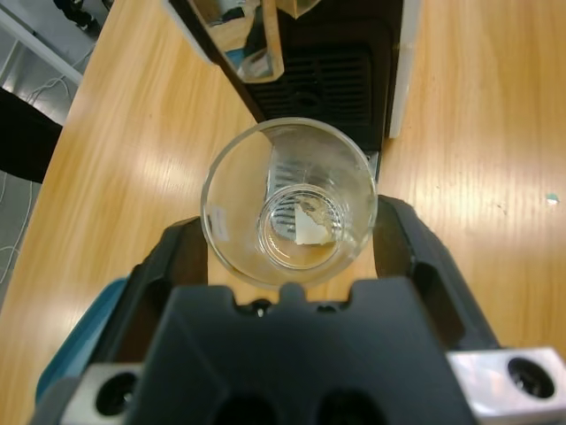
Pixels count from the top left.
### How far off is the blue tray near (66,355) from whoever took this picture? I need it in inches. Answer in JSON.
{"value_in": 10.0}

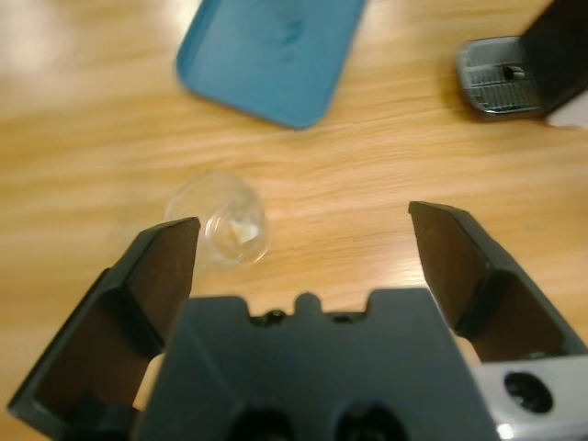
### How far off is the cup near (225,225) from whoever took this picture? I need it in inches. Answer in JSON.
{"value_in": 11.1}

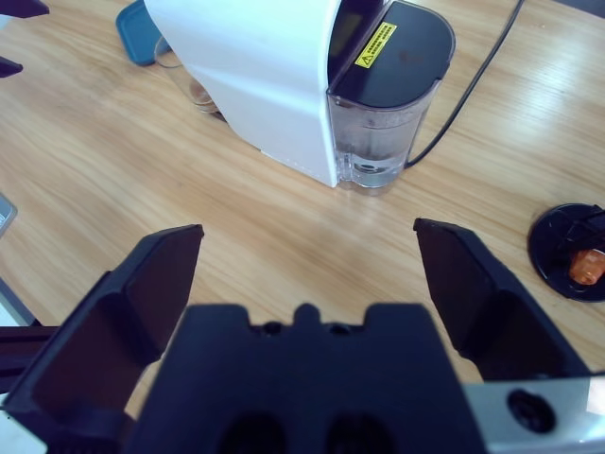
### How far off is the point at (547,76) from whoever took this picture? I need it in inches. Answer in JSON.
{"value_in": 14.4}

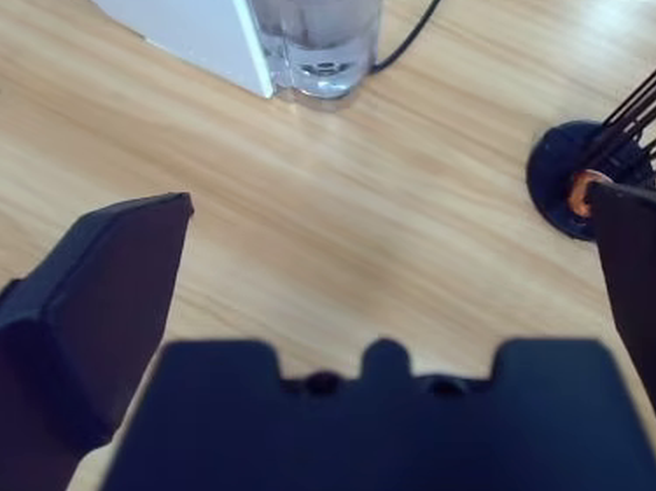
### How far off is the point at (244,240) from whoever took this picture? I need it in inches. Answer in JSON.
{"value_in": 16.9}

